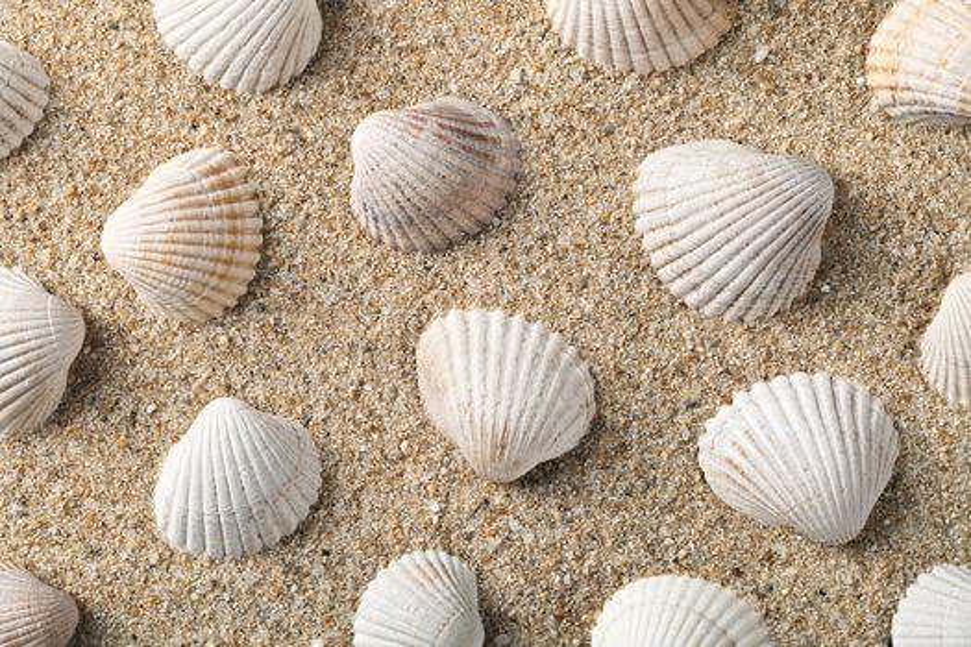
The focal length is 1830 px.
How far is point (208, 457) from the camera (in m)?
0.330
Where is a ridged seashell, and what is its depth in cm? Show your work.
Pixel: (801, 455)
Opposite edges: (700, 446), (892, 463)
Span in pixels = √((892 − 700)² + (463 − 446)²) = 193 px
True span ≈ 3.4 cm
Distance from the camera = focal length × true span ÷ span in pixels = 1830 × 3.4 ÷ 193 = 32.2 cm
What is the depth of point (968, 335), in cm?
31.4
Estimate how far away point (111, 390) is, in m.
0.342
